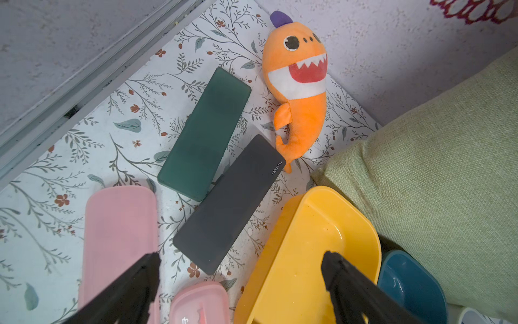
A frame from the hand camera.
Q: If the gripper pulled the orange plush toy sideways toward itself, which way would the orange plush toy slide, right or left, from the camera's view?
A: Left.
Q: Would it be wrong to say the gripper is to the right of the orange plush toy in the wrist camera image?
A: Yes.
